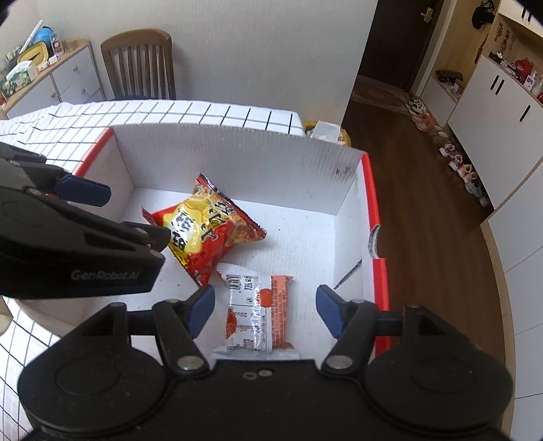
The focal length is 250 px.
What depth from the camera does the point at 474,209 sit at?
1.40 metres

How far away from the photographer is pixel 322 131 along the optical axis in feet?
3.50

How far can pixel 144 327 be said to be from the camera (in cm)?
8.2

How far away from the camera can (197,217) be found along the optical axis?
0.726 ft

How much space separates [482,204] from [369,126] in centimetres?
108.9

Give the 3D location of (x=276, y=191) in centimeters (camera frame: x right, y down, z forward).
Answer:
(1.1, -4.6, 29.0)

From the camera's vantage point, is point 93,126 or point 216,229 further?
point 93,126

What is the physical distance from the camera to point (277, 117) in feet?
1.36

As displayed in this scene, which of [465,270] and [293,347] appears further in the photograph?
[465,270]

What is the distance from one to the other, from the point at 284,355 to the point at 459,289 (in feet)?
4.50

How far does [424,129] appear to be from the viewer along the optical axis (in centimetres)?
181.5

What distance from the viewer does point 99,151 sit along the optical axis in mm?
212

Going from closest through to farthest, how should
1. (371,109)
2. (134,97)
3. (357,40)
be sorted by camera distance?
1. (357,40)
2. (134,97)
3. (371,109)

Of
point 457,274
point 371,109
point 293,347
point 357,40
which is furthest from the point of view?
point 371,109

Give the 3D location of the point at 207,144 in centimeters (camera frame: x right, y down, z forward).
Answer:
(-6.1, -8.9, 24.3)

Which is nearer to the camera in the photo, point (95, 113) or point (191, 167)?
point (191, 167)

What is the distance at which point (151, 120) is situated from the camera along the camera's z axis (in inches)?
15.49

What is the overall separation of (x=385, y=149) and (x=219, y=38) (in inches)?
52.18

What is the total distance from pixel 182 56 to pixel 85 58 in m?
0.51

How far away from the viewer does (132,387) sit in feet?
0.14

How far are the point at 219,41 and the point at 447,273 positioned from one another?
1602 mm

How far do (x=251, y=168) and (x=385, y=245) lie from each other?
3.623 ft

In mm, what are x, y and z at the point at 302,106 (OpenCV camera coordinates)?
(169, -593, 1086)
